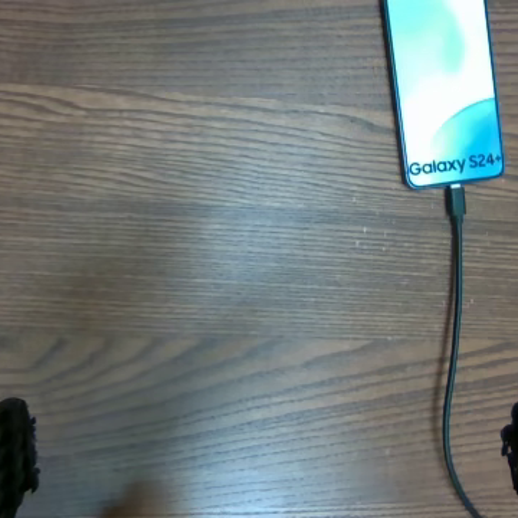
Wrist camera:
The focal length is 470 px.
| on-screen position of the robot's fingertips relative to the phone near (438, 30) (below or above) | below |
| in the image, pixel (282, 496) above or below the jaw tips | below |
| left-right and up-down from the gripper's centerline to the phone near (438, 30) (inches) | right 5.0, then up 2.9 |
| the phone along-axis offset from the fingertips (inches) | 11.5 |
